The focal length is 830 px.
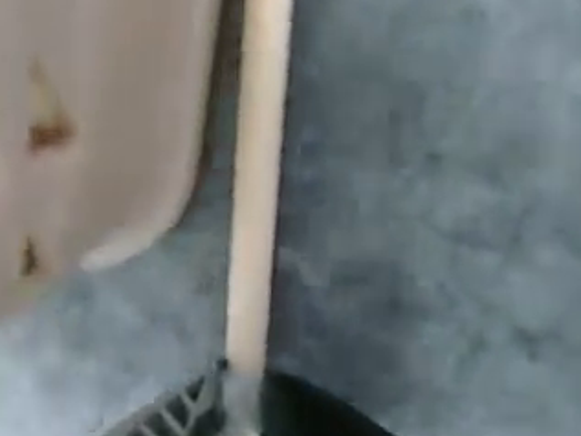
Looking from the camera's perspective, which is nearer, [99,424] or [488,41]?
[488,41]

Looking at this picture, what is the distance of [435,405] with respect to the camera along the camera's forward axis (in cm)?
11.9

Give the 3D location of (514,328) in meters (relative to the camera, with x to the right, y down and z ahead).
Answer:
(0.031, 0.015, 0.112)

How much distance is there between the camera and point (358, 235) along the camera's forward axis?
0.377 feet

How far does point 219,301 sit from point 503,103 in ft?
0.17

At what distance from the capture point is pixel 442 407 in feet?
0.39

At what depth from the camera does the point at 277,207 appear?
11.7 centimetres

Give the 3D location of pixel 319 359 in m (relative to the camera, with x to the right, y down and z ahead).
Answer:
(0.004, 0.021, 0.122)

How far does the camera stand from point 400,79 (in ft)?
0.35

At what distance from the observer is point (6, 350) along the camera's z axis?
14.0cm

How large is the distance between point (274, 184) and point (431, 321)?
0.03 metres

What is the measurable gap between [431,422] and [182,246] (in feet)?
0.15

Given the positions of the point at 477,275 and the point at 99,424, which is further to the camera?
the point at 99,424

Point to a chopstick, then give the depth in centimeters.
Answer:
(263,90), 10.9 centimeters

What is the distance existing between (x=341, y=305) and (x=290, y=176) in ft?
0.07

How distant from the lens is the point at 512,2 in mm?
100

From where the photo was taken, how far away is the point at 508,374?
0.12 meters
